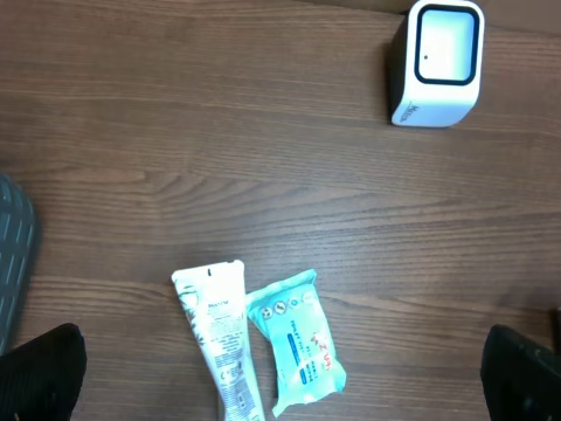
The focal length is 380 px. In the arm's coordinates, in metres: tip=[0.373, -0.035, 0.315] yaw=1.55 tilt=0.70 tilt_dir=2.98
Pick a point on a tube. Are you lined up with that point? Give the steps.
Tube: pixel (209, 285)
Where the gripper would land if lowered vertically: (239, 313)
Offset right in the image: about -0.032 m
Offset up in the image: about 0.026 m
Image right, in the arm's axes = (cos(yaw), sin(yaw)) = (cos(1.55), sin(1.55)) = (0.021, 1.000)
Image up, in the arm's axes = (-sin(yaw), cos(yaw)) = (-1.000, 0.021)
Move = offset right * image right + offset up * image up = -0.032 * (0.021, 1.000) + 0.026 * (-1.000, 0.021) = (-0.027, -0.031) m
Goal = tip + move = (0.373, -0.035) + (-0.027, -0.031) = (0.346, -0.066) m
Distance to move = sqrt((-0.027)^2 + (-0.031)^2) = 0.041 m
Lined up (within 0.02 m)? 0.041 >= 0.02, so no
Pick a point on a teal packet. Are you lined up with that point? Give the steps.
Teal packet: pixel (284, 310)
Where the gripper would land if lowered vertically: (239, 313)
Offset right in the image: about 0.045 m
Offset up in the image: about 0.004 m
Image right, in the arm's axes = (cos(yaw), sin(yaw)) = (cos(1.55), sin(1.55)) = (0.021, 1.000)
Image up, in the arm's axes = (-sin(yaw), cos(yaw)) = (-1.000, 0.021)
Move = offset right * image right + offset up * image up = 0.045 * (0.021, 1.000) + 0.004 * (-1.000, 0.021) = (-0.003, 0.045) m
Goal = tip + move = (0.373, -0.035) + (-0.003, 0.045) = (0.370, 0.010) m
Distance to move = sqrt((-0.003)^2 + 0.045^2) = 0.045 m
Lined up (within 0.02 m)? 0.045 >= 0.02, so no
